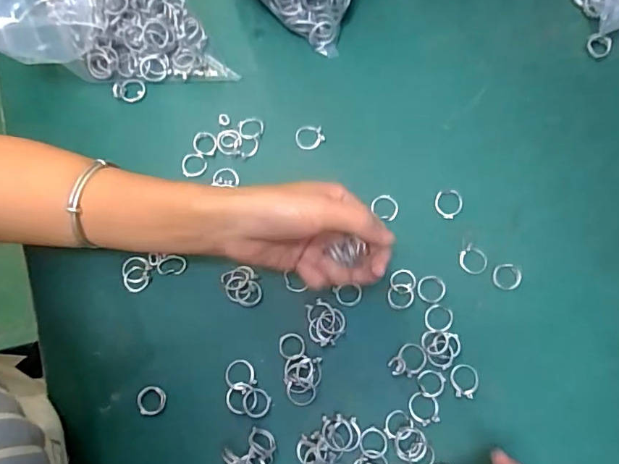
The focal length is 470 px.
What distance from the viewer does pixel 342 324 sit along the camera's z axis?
0.354 metres

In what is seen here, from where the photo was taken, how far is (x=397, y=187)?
0.392m

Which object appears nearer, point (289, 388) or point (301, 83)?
point (289, 388)

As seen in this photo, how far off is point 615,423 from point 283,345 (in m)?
0.246

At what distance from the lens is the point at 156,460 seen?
32.9 centimetres

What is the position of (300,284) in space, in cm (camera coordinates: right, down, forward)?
(-0.7, 4.2, 36.4)

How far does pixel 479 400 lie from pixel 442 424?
33mm

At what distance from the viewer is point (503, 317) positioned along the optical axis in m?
0.356

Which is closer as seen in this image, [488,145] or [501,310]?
[501,310]

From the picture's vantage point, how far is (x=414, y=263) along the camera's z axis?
372 mm

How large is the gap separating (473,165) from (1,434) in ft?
1.199

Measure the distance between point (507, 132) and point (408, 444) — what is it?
0.266 metres

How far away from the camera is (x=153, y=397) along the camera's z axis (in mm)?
338

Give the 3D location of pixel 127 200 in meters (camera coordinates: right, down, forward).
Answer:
(-0.118, -0.020, 0.305)

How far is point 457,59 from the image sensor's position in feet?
1.396

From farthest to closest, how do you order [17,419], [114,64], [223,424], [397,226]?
[114,64]
[397,226]
[223,424]
[17,419]

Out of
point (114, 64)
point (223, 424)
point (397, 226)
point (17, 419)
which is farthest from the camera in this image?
point (114, 64)

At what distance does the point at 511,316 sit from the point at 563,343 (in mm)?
41

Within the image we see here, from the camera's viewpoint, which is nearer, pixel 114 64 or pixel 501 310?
pixel 501 310

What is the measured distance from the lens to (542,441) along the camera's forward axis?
0.332 m

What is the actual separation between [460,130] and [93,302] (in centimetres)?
33.1

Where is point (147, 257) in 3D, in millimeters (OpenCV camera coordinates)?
(-129, 21, 372)

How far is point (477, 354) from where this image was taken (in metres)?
0.349
